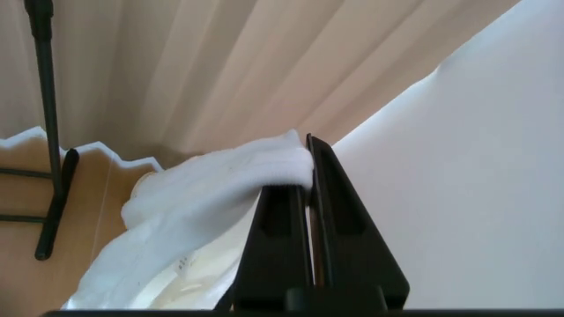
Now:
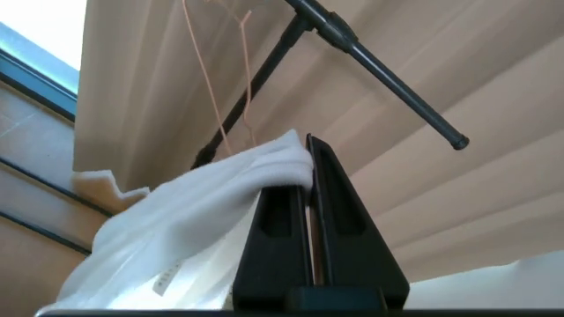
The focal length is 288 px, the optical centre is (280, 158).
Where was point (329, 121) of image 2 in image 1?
out of view
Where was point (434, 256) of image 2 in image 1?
[365, 93]
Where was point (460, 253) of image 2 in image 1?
[388, 78]
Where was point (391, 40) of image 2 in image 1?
out of view
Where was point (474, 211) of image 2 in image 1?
[390, 15]
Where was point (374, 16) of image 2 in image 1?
out of view
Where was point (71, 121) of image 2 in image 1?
out of view
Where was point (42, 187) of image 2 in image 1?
out of view
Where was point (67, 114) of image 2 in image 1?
out of view
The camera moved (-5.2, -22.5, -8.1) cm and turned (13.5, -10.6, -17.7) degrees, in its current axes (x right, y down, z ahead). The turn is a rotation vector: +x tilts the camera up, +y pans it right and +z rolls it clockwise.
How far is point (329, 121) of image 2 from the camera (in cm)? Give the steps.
In image 1: out of view, so can't triangulate
Depth by eye ≈ 73.0 cm
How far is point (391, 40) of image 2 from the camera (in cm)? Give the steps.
In image 1: out of view, so can't triangulate
Depth by eye ≈ 55.9 cm
